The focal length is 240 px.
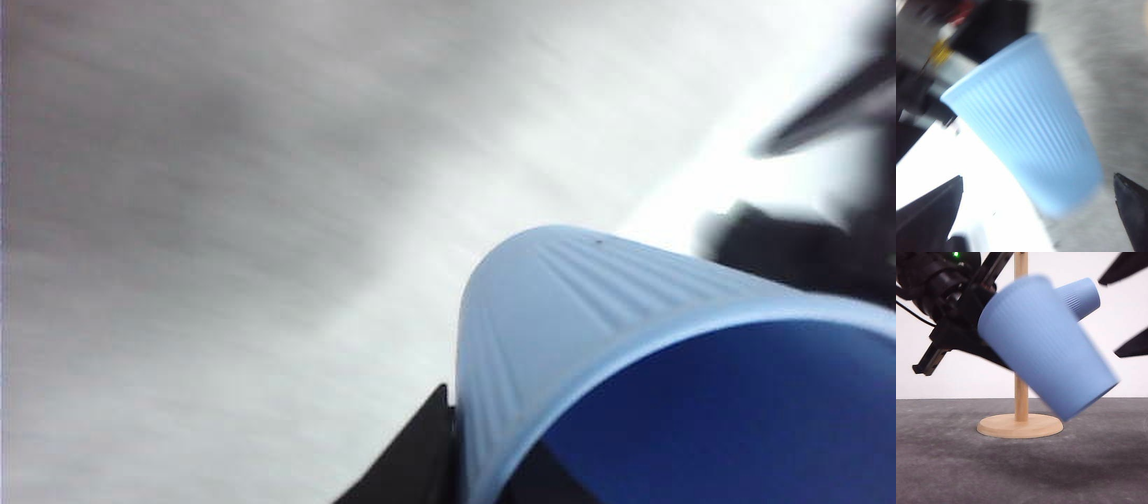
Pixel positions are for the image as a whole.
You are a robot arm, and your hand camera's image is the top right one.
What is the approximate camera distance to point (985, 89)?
111mm

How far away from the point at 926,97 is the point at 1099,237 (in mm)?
354

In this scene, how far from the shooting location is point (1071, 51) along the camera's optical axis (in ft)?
1.14

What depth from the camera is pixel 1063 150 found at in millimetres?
128

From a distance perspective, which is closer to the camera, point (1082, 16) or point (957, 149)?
point (1082, 16)

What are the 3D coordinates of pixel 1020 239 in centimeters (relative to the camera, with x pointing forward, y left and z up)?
(28.5, 0.1, -13.5)

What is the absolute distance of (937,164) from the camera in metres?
0.48

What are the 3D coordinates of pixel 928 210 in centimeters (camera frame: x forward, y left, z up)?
(9.3, 3.5, -3.2)

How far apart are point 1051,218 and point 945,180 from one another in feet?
0.80

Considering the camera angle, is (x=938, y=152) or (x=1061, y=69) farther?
(x=938, y=152)

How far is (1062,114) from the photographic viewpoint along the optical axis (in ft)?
0.41

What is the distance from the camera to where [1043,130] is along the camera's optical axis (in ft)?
0.40

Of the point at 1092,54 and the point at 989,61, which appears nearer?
the point at 989,61

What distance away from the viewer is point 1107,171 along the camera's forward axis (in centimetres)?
24.3

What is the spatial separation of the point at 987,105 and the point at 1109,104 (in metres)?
0.20

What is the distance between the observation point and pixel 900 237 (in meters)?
0.08

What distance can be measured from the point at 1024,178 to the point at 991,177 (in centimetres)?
23.6

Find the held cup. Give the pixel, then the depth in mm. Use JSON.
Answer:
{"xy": [1029, 131], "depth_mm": 120}
